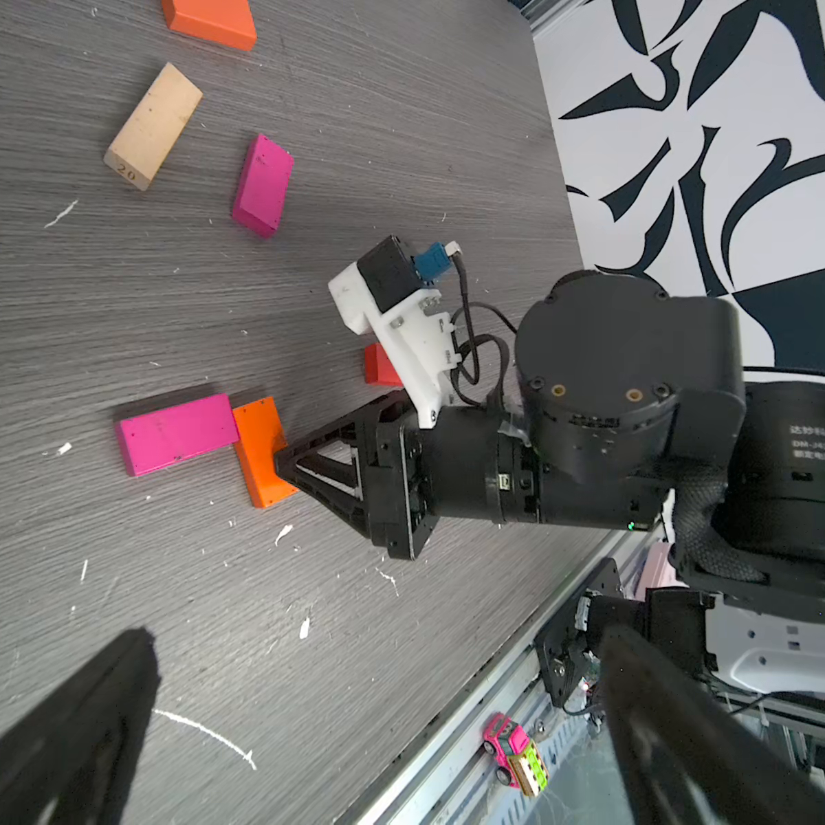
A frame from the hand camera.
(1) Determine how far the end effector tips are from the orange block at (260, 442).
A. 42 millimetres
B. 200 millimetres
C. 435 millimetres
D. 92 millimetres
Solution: B
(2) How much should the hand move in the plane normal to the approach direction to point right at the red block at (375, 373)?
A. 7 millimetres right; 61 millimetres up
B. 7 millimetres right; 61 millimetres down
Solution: B
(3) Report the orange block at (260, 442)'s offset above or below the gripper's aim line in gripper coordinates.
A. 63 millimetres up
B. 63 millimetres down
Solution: B
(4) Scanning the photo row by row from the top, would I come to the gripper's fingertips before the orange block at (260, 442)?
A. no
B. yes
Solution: A
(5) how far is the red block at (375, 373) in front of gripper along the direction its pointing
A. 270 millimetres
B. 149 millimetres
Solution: A
